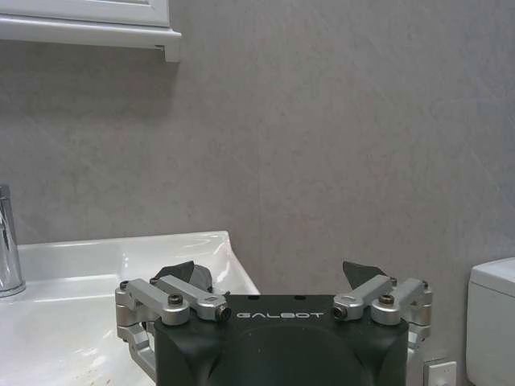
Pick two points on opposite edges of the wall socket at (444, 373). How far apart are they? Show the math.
Real span ≈ 8.8 cm
Edge pixels: (424, 373), (455, 373)
Apparent span = 455 − 424 = 31 px
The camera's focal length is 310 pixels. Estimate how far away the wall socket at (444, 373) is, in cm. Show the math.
Distance from the camera = focal length × real span / apparent span = 310 × 8.8 / 31 = 88.0 cm
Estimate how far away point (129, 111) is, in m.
0.640
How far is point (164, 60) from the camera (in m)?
0.648
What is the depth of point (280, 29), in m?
0.703
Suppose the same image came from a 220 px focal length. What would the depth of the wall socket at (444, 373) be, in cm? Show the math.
Distance from the camera = focal length × real span / apparent span = 220 × 8.8 / 31 = 62.5 cm
